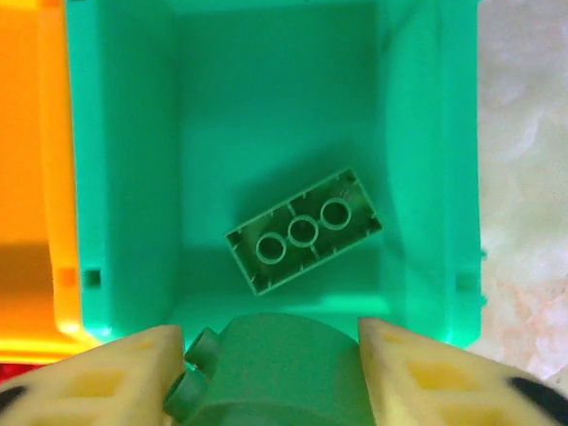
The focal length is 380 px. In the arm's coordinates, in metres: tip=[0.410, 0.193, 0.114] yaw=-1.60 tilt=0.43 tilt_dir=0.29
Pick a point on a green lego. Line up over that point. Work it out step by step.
Green lego: at (277, 367)
Spot straight below the gripper: (266, 341)
Offset right in the picture ≈ 0.005 m
Offset up in the picture ≈ 0.001 m
Picture right, in the arm's axes = (cos(yaw), sin(yaw)) = (cos(-1.60), sin(-1.60)) = (-0.029, -1.000)
Picture up, in the arm's axes = (-sin(yaw), cos(yaw)) = (1.000, -0.029)
Move = offset right × picture right + offset up × picture up = 0.005 × (-0.029, -1.000) + 0.001 × (1.000, -0.029) = (0.001, -0.005) m
Target = tip + move = (0.410, 0.193) + (0.001, -0.005) = (0.411, 0.188) m
Length of the move = √(0.001² + (-0.005)²) = 0.005 m
Lined up already (within 0.02 m)? 0.005 < 0.02, so yes
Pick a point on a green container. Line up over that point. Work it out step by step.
Green container: at (120, 153)
Spot straight below the gripper: (266, 341)
Offset right in the picture ≈ -0.051 m
Offset up in the picture ≈ 0.051 m
Picture right, in the arm's axes = (cos(yaw), sin(yaw)) = (cos(-1.60), sin(-1.60)) = (-0.029, -1.000)
Picture up, in the arm's axes = (-sin(yaw), cos(yaw)) = (1.000, -0.029)
Move = offset right × picture right + offset up × picture up = -0.051 × (-0.029, -1.000) + 0.051 × (1.000, -0.029) = (0.052, 0.050) m
Target = tip + move = (0.410, 0.193) + (0.052, 0.050) = (0.462, 0.243) m
Length of the move = √(0.052² + 0.050²) = 0.072 m
Lined up already (within 0.02 m)? 0.072 ≥ 0.02, so no
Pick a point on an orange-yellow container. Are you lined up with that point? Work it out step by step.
Orange-yellow container: at (3, 153)
Spot straight below the gripper: (266, 341)
Offset right in the picture ≈ -0.154 m
Offset up in the picture ≈ 0.060 m
Picture right, in the arm's axes = (cos(yaw), sin(yaw)) = (cos(-1.60), sin(-1.60)) = (-0.029, -1.000)
Picture up, in the arm's axes = (-sin(yaw), cos(yaw)) = (1.000, -0.029)
Move = offset right × picture right + offset up × picture up = -0.154 × (-0.029, -1.000) + 0.060 × (1.000, -0.029) = (0.064, 0.152) m
Target = tip + move = (0.410, 0.193) + (0.064, 0.152) = (0.474, 0.345) m
Length of the move = √(0.064² + 0.152²) = 0.165 m
Lined up (within 0.02 m)? 0.165 ≥ 0.02, so no
